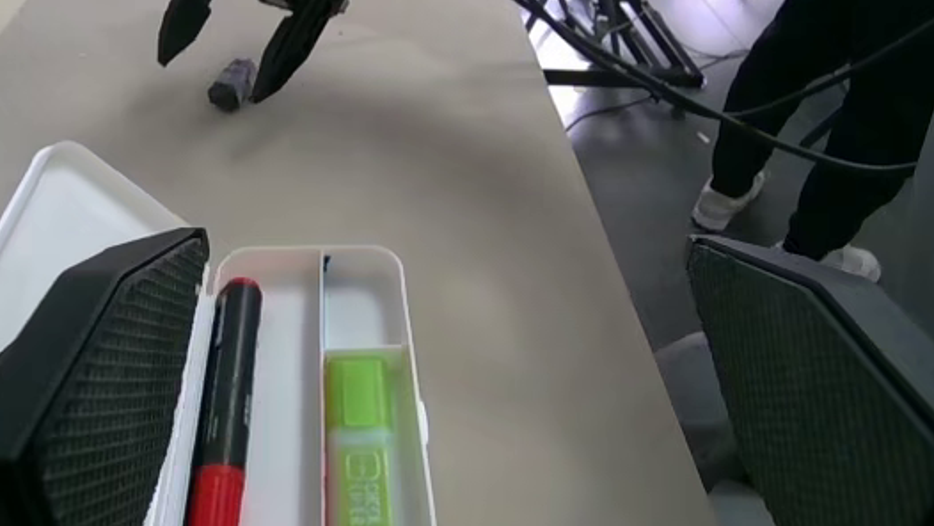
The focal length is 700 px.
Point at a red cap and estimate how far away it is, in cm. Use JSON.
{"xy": [217, 498], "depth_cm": 23.2}
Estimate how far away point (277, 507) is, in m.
0.24
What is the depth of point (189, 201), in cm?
35.8
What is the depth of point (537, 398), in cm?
28.3
